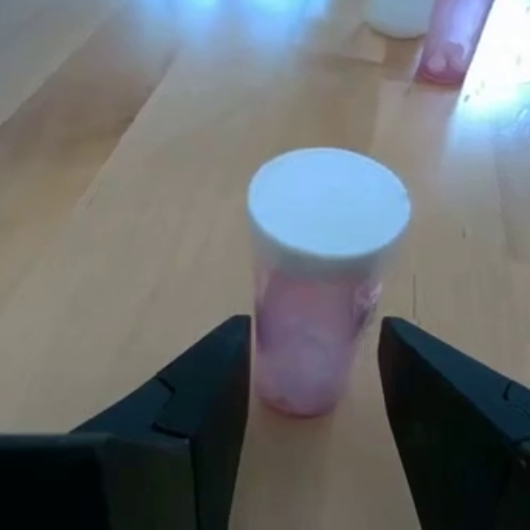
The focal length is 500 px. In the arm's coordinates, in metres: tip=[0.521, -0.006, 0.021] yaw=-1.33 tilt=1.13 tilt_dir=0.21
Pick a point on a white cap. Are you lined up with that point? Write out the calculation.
White cap: at (327, 199)
Where the gripper would land if lowered vertically: (318, 342)
Error right in the picture ≈ -0.003 m
Error up in the picture ≈ 0.004 m
Picture right, in the arm's axes = (cos(yaw), sin(yaw)) = (cos(-1.33), sin(-1.33)) = (0.238, -0.971)
Picture up, in the arm's axes = (-sin(yaw), cos(yaw)) = (0.971, 0.238)
Move = error right × picture right + error up × picture up = -0.003 × (0.238, -0.971) + 0.004 × (0.971, 0.238) = (0.003, 0.004) m
New position = tip + move = (0.521, -0.006) + (0.003, 0.004) = (0.524, -0.002) m
Distance to move = √(0.003² + 0.004²) = 0.005 m
Lined up (within 0.02 m)? 0.005 < 0.02, so yes
